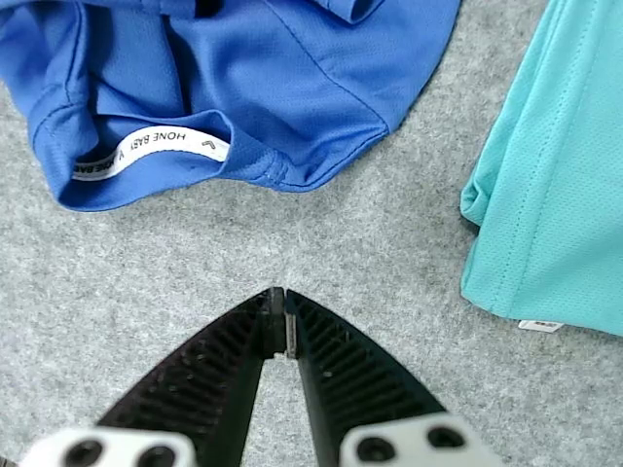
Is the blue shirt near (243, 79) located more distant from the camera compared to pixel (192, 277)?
No

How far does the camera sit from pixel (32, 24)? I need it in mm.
151 millimetres

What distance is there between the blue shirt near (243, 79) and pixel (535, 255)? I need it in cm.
12.3 centimetres

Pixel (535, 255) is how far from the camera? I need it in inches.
6.1 inches

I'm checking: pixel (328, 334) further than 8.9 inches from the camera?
No

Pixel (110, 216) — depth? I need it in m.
0.201 metres

